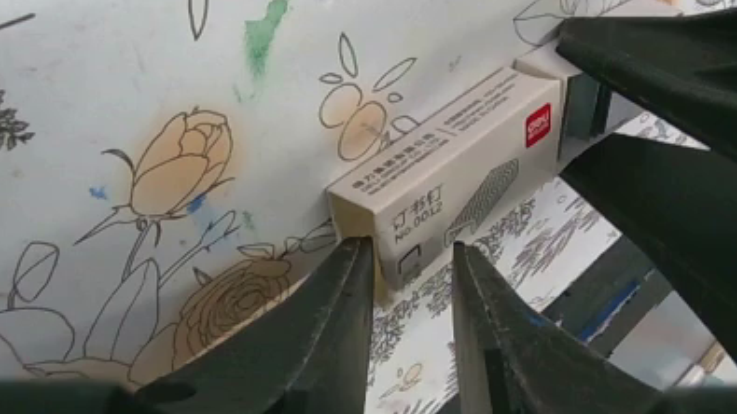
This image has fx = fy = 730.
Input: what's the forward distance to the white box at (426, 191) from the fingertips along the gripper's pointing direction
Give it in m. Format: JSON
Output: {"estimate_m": 0.007}
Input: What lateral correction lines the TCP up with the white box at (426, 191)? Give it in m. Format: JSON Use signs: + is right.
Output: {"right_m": 0.003}
